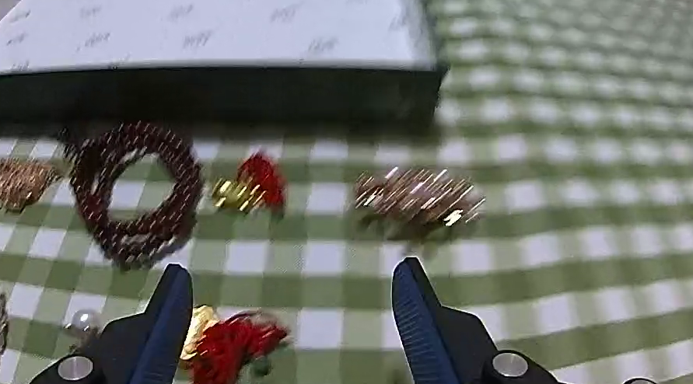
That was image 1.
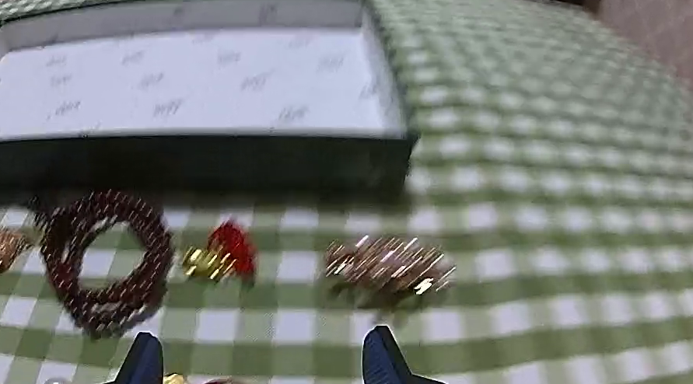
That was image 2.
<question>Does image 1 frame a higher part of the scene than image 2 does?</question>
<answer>No</answer>
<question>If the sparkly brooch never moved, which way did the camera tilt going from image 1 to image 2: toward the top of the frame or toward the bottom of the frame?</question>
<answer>Toward the top of the frame</answer>
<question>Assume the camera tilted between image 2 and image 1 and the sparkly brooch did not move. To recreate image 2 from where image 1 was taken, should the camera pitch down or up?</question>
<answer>Up</answer>
